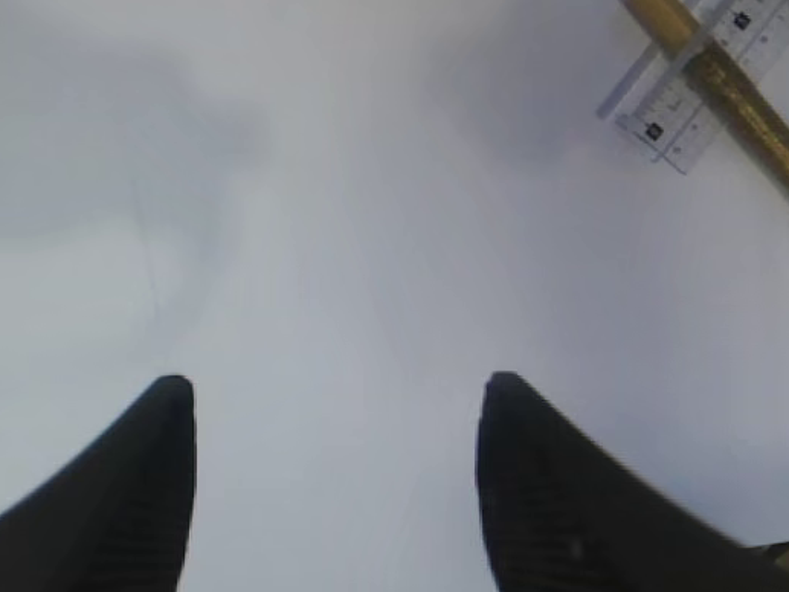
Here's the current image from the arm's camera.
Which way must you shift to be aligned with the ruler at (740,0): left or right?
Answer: right
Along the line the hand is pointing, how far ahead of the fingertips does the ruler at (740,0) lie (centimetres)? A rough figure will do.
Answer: 18cm
